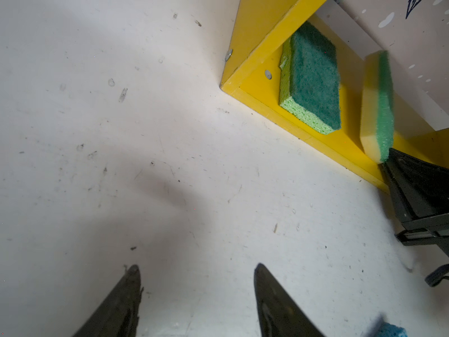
wrist camera vertical offset from the gripper's centerline to the green sponge seen at (310,76)
Report lengths in centimeters. Format: JSON Positive means up. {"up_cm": 7.6}
What is the lateral distance, with direction, from the gripper tips to the green sponge seen at (310,76), in centimeters? Format: JSON Use signs: + is left. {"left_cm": -11.5}
